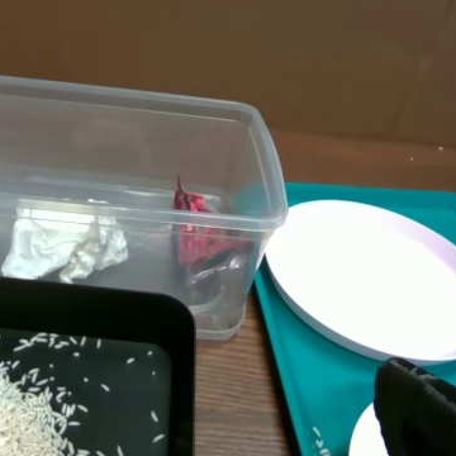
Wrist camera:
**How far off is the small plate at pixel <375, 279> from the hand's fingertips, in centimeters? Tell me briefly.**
30.9 cm, roughly.

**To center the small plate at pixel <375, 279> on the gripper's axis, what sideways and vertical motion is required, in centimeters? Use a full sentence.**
Move the gripper 16.8 cm to the right and 12.3 cm down.

